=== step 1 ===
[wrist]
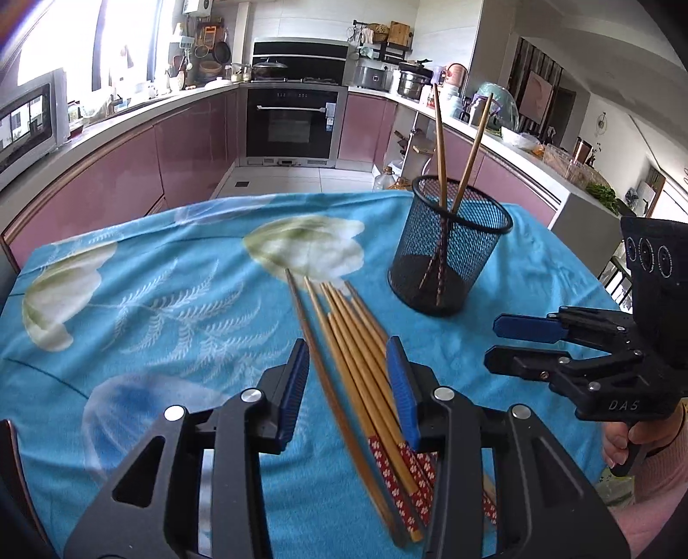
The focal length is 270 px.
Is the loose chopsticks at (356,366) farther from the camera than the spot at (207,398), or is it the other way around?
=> The loose chopsticks at (356,366)
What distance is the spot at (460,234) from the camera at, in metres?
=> 0.171 m
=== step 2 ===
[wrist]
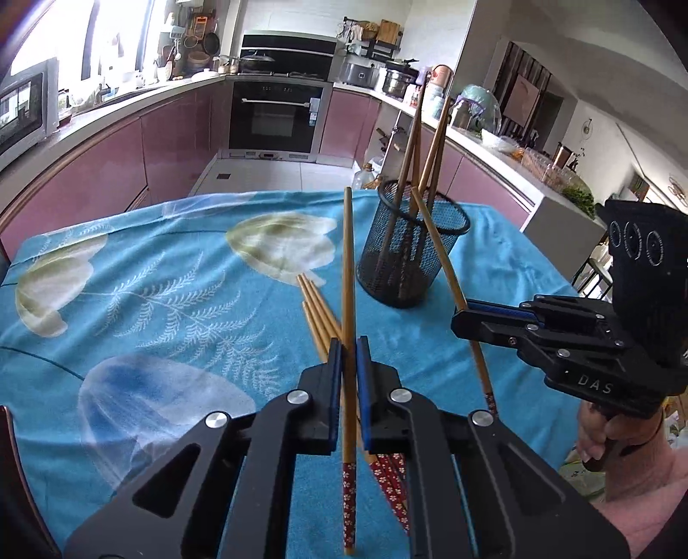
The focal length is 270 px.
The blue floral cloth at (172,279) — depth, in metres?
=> 0.213 m
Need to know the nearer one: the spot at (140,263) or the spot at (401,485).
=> The spot at (401,485)
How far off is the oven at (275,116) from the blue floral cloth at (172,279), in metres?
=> 2.205 m
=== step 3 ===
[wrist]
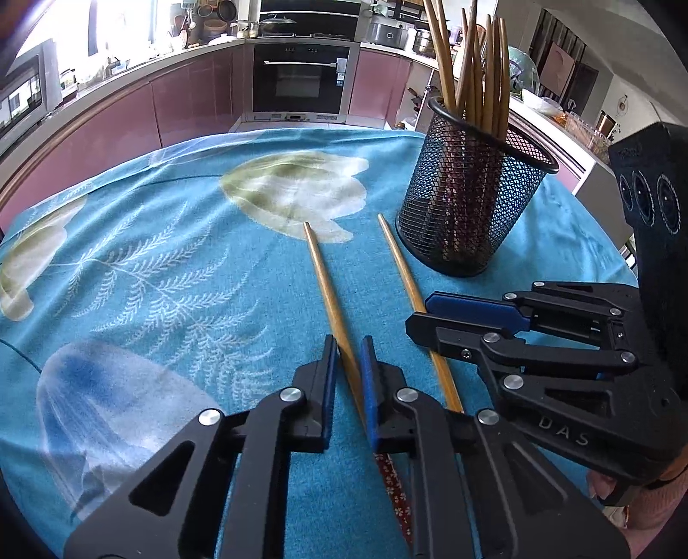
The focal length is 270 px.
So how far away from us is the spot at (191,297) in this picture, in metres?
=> 0.131 m
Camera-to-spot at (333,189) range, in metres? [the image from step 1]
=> 1.987 m
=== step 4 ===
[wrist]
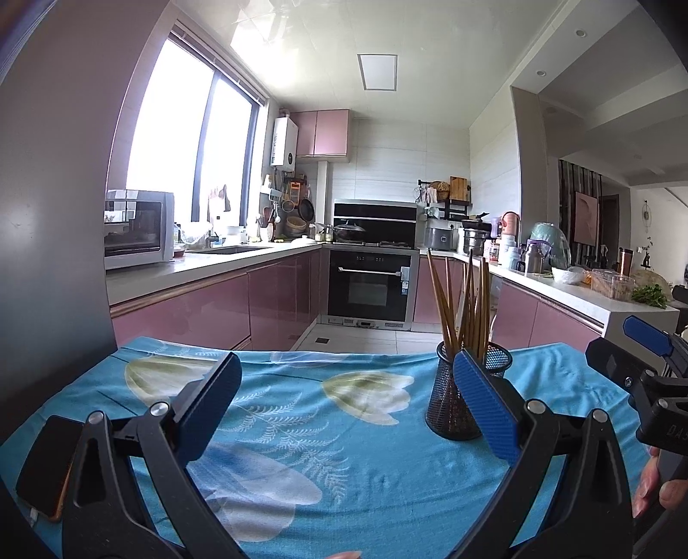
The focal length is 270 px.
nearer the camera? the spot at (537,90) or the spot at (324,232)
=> The spot at (537,90)
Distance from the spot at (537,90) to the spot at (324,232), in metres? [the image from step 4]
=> 2.511 m
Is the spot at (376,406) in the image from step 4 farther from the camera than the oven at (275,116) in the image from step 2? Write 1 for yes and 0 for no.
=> 0
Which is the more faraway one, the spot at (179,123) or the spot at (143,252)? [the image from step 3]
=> The spot at (179,123)
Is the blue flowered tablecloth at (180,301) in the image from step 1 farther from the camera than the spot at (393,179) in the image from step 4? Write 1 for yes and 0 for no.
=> 0
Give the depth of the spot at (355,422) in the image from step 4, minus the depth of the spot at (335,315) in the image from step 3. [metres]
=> 0.139 m
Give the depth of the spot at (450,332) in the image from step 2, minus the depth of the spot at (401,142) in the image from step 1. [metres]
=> -1.512 m
